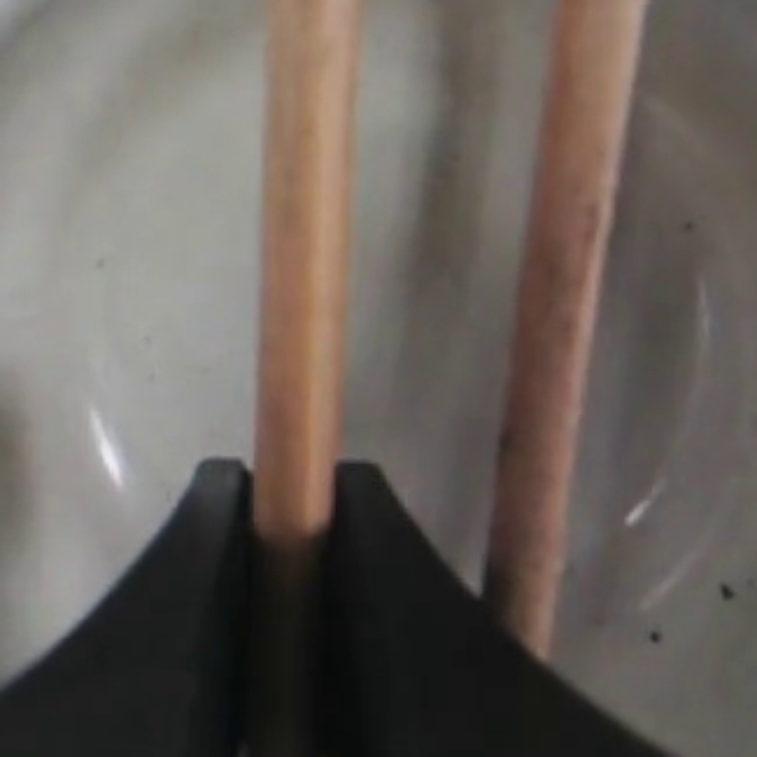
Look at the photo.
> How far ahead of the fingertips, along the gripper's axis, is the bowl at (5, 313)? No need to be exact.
Approximately 4 centimeters.
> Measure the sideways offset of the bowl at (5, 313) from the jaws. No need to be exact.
3 centimeters to the left.
